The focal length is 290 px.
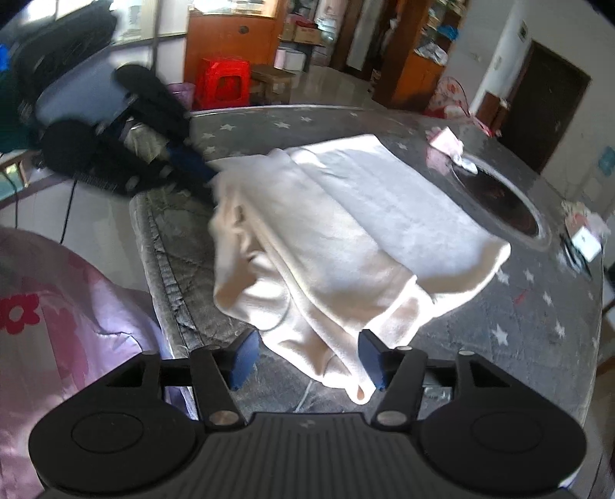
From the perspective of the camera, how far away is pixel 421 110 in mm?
3276

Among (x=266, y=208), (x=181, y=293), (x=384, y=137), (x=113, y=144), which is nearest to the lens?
(x=113, y=144)

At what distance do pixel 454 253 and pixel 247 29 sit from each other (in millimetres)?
2191

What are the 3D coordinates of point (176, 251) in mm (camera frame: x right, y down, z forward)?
(-109, -12, 221)

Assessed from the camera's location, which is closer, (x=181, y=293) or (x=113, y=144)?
(x=113, y=144)

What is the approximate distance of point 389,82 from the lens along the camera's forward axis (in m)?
2.858

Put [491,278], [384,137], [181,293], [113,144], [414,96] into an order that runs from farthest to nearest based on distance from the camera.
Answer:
[414,96]
[384,137]
[491,278]
[181,293]
[113,144]

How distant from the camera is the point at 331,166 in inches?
13.73

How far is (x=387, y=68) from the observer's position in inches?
109.61

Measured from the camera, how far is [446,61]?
2.703 m

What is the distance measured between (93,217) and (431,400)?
1.501 metres

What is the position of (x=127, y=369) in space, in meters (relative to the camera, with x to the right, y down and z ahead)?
(-0.054, 0.031, 0.069)

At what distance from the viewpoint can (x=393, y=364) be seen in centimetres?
8.8

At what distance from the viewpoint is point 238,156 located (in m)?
0.301

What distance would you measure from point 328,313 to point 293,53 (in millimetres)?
4189

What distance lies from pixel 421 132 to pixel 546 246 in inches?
15.03

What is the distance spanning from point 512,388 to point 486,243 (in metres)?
0.324

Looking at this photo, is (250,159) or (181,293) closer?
(181,293)

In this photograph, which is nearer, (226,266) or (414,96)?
(226,266)

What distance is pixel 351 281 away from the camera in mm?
218

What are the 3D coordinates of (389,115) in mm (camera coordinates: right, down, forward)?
(203, -369, 611)

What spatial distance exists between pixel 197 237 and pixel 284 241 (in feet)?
0.252

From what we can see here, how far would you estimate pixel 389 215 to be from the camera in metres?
0.308
